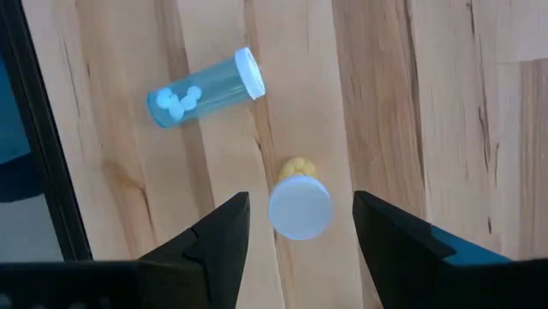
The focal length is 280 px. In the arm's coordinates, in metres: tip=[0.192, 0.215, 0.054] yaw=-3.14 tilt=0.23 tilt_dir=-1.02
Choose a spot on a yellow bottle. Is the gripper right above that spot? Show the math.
Yellow bottle: at (299, 213)
Spot straight below the gripper: (306, 200)
Error right in the picture ≈ -0.003 m
Error up in the picture ≈ -0.006 m
Picture right, in the arm's axes = (cos(yaw), sin(yaw)) = (cos(-3.14), sin(-3.14)) = (-1.000, -0.002)
Picture up, in the arm's axes = (-sin(yaw), cos(yaw)) = (0.002, -1.000)
Move = error right · picture right + error up · picture up = -0.003 · (-1.000, -0.002) + (-0.006) · (0.002, -1.000) = (0.003, 0.006) m
Goal = tip + move = (0.192, 0.215) + (0.003, 0.006) = (0.195, 0.221) m
Distance to move = √(0.003² + 0.006²) = 0.007 m
Lined up (within 0.02 m)? 0.007 < 0.02, so yes
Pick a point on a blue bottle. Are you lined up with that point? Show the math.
Blue bottle: at (205, 87)
Spot straight below the gripper: (306, 200)
Error right in the picture ≈ -0.059 m
Error up in the picture ≈ 0.047 m
Picture right, in the arm's axes = (cos(yaw), sin(yaw)) = (cos(-3.14), sin(-3.14)) = (-1.000, -0.002)
Picture up, in the arm's axes = (-sin(yaw), cos(yaw)) = (0.002, -1.000)
Move = error right · picture right + error up · picture up = -0.059 · (-1.000, -0.002) + 0.047 · (0.002, -1.000) = (0.059, -0.047) m
Goal = tip + move = (0.192, 0.215) + (0.059, -0.047) = (0.251, 0.168) m
Distance to move = √(0.059² + (-0.047)²) = 0.075 m
Lined up (within 0.02 m)? 0.075 ≥ 0.02, so no
